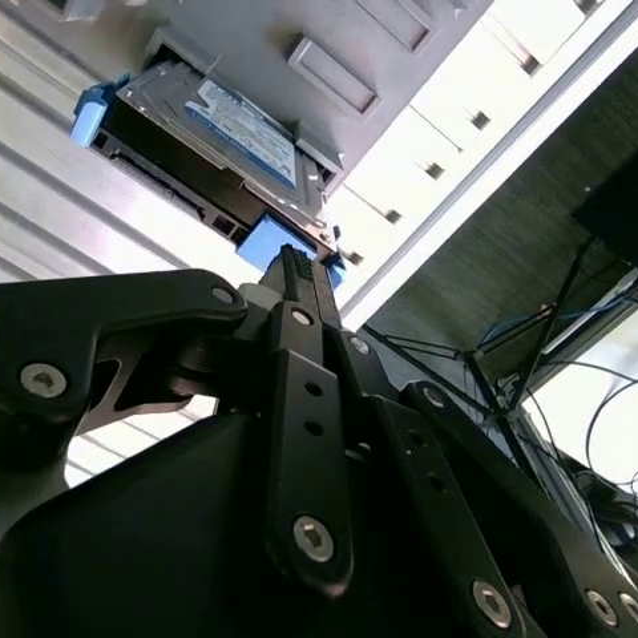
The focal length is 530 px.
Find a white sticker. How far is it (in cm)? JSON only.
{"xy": [226, 112], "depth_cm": 25.4}
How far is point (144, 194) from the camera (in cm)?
36.0
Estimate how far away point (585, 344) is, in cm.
124.4
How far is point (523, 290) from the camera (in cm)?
131.6
